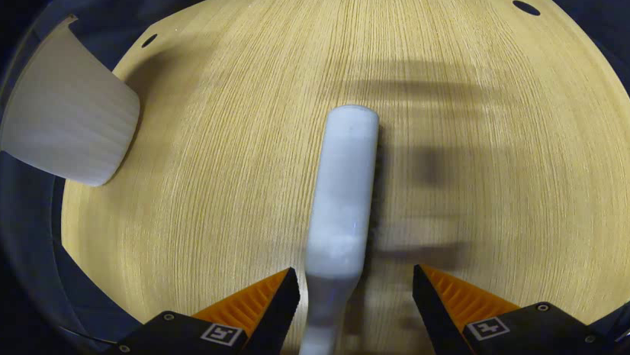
What's the camera's distance to the surface at column 416, row 88? Answer: 19.1 cm
Measure the straight-line distance from the surface at column 416, row 88 to the surface at column 169, row 267. Answer: 31.7 cm
Is the surface at column 295, row 230 nearer the camera than the surface at column 398, row 26 is? Answer yes or no. Answer: yes
What is the depth value of the surface at column 213, row 24? Answer: 32.7 cm
Is the surface at column 282, row 321 or the surface at column 169, row 267 the nearer one? Answer: the surface at column 282, row 321
Tell me the distance from the viewpoint to the surface at column 400, row 208. Answer: 16.9 cm
